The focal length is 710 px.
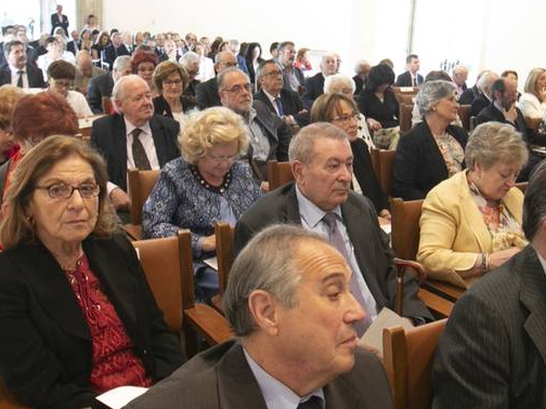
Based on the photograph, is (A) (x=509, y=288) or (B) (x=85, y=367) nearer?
(A) (x=509, y=288)

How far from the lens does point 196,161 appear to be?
3314 mm

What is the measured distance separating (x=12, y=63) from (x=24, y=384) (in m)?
7.38

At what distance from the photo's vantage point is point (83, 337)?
2.09 metres

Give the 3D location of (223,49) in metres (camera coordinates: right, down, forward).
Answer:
(-0.57, -1.91, 8.70)

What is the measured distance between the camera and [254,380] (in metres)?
1.35

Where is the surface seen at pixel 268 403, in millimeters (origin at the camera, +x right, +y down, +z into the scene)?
(-3, 374, 1358)

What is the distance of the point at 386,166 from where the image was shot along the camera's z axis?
193 inches

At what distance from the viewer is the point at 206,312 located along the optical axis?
8.53 feet

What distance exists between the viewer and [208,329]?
243 cm

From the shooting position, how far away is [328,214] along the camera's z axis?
9.25ft

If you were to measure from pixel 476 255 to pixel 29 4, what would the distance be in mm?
22570

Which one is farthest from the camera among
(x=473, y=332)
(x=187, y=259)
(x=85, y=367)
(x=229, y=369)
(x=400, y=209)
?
(x=400, y=209)

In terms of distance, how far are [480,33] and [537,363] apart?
11.4 meters

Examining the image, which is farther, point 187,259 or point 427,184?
point 427,184

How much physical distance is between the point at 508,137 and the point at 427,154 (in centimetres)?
140

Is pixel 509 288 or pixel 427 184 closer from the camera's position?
pixel 509 288

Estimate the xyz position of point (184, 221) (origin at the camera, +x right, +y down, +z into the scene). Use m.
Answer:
(-0.39, 0.07, 3.33)

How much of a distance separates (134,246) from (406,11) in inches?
471

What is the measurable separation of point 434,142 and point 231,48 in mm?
5394

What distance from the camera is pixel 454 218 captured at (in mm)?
3081

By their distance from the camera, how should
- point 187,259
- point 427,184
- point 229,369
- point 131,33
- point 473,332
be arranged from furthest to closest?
1. point 131,33
2. point 427,184
3. point 187,259
4. point 473,332
5. point 229,369

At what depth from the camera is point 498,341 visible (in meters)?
1.68
